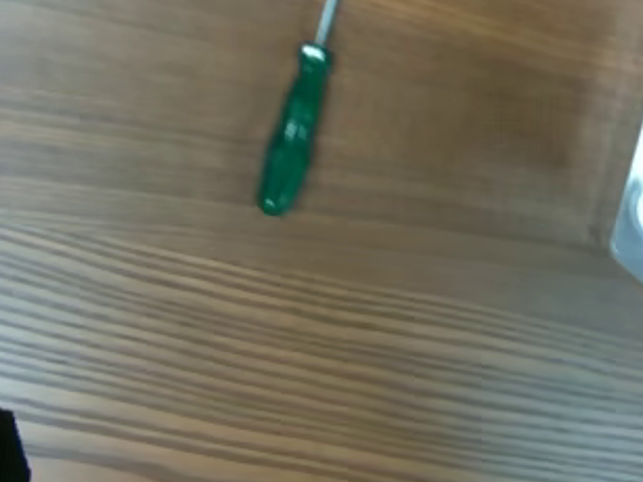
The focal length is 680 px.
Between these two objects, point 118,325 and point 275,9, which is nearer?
point 275,9

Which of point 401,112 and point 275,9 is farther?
point 401,112

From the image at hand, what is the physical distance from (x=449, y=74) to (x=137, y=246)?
6.17 inches

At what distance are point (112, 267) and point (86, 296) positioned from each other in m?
0.018

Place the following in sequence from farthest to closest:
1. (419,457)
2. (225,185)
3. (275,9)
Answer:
(419,457)
(225,185)
(275,9)

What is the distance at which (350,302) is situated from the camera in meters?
0.325

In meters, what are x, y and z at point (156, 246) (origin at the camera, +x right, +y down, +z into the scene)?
(-0.072, 0.002, 0.303)

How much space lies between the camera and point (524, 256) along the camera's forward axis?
331 millimetres

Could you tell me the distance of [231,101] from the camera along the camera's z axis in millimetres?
287

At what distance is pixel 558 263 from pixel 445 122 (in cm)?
9.5

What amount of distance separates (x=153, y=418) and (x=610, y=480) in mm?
254

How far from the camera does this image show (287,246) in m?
0.311

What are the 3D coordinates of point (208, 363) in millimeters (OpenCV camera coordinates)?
(-52, 57, 324)

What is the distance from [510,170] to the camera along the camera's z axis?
12.43 inches

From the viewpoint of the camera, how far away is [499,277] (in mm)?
333

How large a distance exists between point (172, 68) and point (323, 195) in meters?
0.085

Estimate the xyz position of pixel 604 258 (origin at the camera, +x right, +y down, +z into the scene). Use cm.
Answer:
(14.3, 0.9, 33.8)

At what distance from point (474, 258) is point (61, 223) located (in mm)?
188

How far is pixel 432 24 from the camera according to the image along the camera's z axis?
289mm

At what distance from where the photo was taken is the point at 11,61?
27.0 cm

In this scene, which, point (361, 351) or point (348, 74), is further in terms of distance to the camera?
point (361, 351)

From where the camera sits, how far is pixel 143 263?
30.4 cm

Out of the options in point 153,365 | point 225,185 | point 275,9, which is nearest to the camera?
point 275,9
